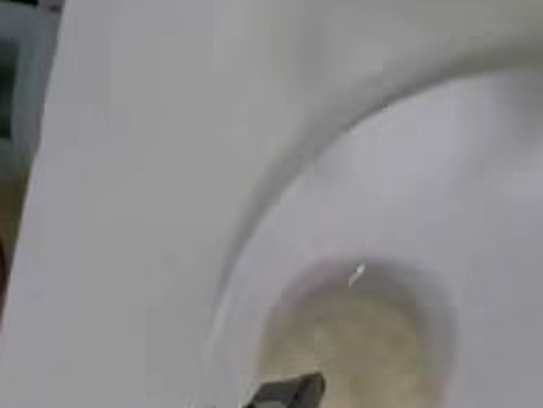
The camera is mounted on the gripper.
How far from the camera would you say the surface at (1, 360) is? about 37.1 centimetres
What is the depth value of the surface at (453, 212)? about 32.0 centimetres
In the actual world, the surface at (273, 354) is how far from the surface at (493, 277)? about 11.0 centimetres
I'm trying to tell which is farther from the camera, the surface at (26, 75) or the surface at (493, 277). the surface at (26, 75)
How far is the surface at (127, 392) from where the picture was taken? about 35.7 centimetres
